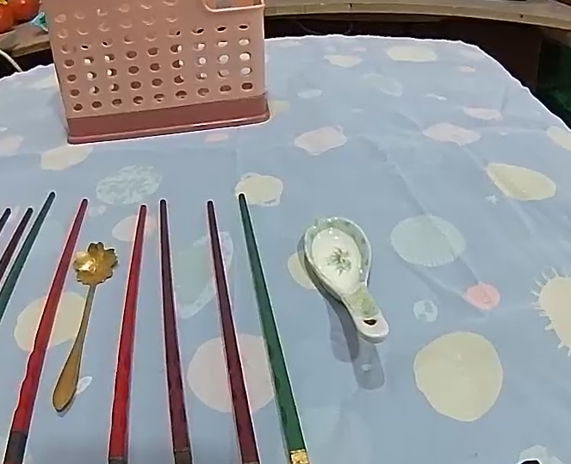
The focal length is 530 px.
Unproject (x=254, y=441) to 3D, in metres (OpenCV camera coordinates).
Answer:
(-0.013, 0.088, 0.214)

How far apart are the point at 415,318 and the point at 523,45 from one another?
33.50 inches

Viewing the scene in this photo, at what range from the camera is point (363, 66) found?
0.585m

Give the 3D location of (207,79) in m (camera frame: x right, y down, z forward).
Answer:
(-0.066, -0.132, 0.443)

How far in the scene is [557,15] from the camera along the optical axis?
800mm

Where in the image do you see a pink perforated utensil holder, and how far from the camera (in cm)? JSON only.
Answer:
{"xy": [163, 52], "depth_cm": 42.3}

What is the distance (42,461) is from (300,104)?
0.380 meters

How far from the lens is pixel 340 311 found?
27.5 centimetres

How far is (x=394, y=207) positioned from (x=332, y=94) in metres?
0.205

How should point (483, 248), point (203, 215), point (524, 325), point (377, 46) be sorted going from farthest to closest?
point (377, 46)
point (203, 215)
point (483, 248)
point (524, 325)

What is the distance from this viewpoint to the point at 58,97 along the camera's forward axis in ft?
1.856

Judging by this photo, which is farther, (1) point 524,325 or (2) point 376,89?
(2) point 376,89

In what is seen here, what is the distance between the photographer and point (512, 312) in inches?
10.53

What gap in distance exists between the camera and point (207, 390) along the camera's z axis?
23.8 cm

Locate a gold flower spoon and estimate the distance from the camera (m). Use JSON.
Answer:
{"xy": [85, 331], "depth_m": 0.272}

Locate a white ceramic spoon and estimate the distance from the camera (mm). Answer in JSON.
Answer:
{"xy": [345, 280], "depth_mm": 293}

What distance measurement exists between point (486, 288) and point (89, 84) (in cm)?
35.8

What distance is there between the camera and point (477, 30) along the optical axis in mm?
894

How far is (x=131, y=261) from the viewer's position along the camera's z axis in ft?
1.043

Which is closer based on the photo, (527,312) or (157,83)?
(527,312)
